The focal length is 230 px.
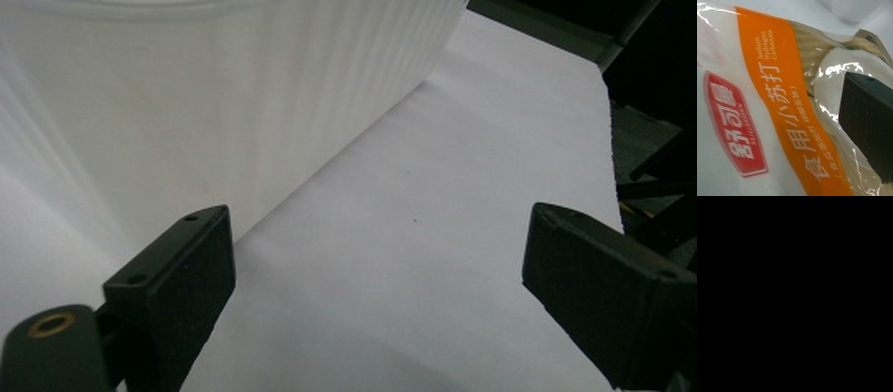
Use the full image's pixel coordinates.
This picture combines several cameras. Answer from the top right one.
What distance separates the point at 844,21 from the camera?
0.264 meters

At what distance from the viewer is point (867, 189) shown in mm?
127

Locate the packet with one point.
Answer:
(742, 122)

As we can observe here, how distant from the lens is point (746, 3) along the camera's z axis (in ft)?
0.657

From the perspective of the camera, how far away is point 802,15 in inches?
9.11

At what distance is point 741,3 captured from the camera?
7.76 inches

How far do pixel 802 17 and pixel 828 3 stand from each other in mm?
48

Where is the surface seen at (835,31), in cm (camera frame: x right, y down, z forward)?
(4.0, -6.7, 24.3)

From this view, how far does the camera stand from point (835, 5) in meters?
0.257

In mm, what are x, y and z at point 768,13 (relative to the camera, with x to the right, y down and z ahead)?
(-24, -76, 207)

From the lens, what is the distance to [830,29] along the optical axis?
240 millimetres

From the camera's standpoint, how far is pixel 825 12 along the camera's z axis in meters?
0.256
